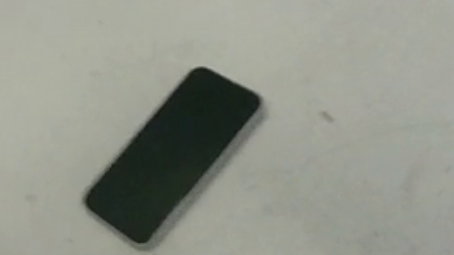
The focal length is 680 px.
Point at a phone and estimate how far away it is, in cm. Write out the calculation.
Location: (208, 112)
Opposite edges: (112, 224), (233, 82)
Apparent size = √((233 − 112)² + (224 − 82)²) = 187 px
Real size ≈ 14.1 cm
Distance from the camera = focal length × real size ÷ apparent size = 680 × 14.1 ÷ 187 = 51.3 cm
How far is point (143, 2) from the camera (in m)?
0.583
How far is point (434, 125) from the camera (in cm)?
46.1
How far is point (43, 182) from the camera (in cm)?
52.5
